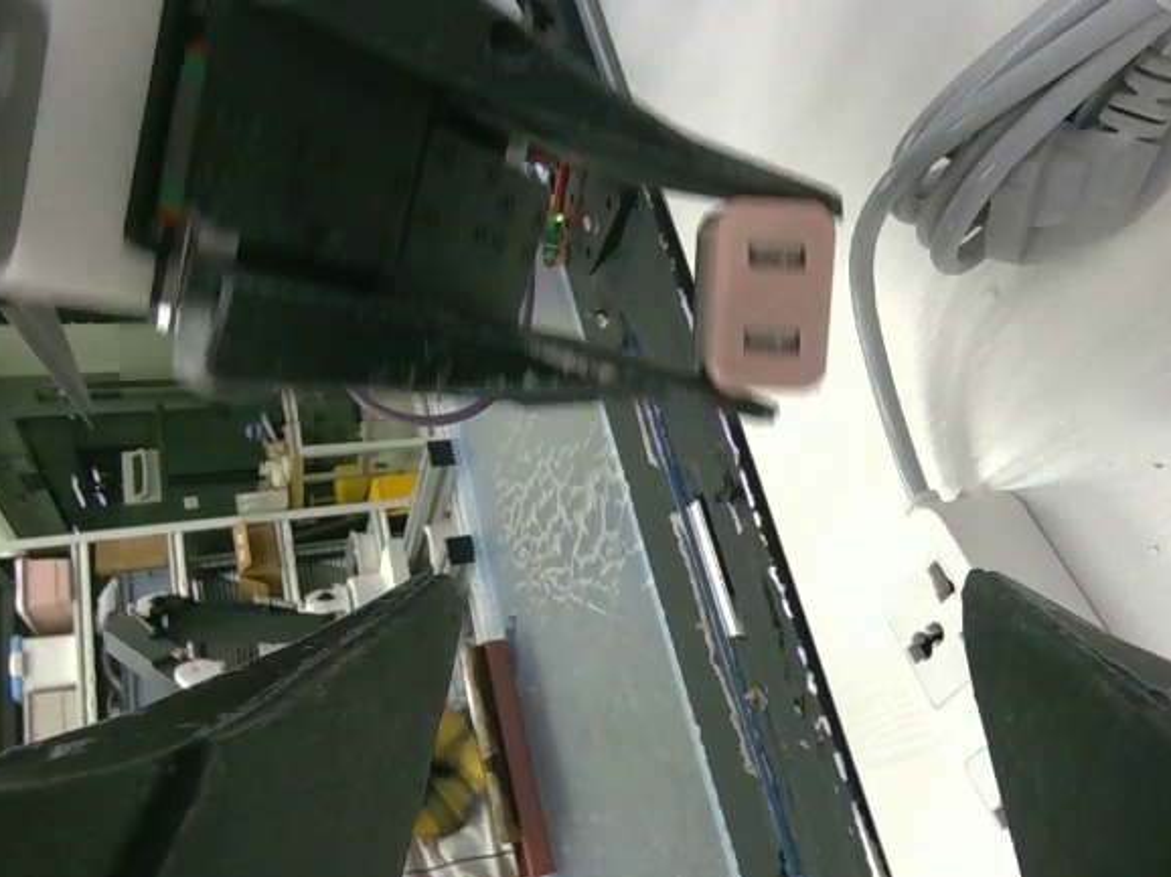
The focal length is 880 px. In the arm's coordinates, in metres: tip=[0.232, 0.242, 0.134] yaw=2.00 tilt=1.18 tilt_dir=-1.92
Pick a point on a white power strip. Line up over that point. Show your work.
White power strip: at (979, 535)
Spot straight below the gripper: (1165, 511)
Error right in the image ≈ -0.039 m
Error up in the image ≈ -0.012 m
Image right, in the arm's axes = (cos(yaw), sin(yaw)) = (cos(2.00), sin(2.00)) = (-0.416, 0.909)
Image up, in the arm's axes = (-sin(yaw), cos(yaw)) = (-0.909, -0.416)
Move = error right * image right + error up * image up = -0.039 * (-0.416, 0.909) + (-0.012) * (-0.909, -0.416) = (0.027, -0.030) m
Goal = tip + move = (0.232, 0.242) + (0.027, -0.030) = (0.259, 0.212) m
Length of the move = sqrt(0.027^2 + (-0.030)^2) = 0.040 m
Lined up before the move (within 0.02 m)? 0.040 >= 0.02, so no
